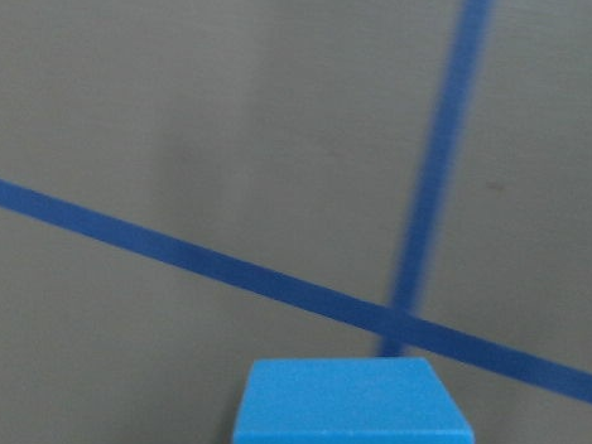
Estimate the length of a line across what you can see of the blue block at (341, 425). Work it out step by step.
Physical size: about 4.7 cm
Edges: (236, 425), (467, 425)
Apparent size = 467 - 236 = 231 px
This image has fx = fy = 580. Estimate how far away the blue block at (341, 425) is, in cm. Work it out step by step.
Depth = focal length * physical size / apparent size = 580 * 4.7 / 231 = 11.8 cm
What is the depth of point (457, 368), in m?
0.204
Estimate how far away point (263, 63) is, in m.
0.211
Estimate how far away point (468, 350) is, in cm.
20.4
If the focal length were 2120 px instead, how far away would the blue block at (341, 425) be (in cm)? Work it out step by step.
Depth = focal length * physical size / apparent size = 2120 * 4.7 / 231 = 43.1 cm
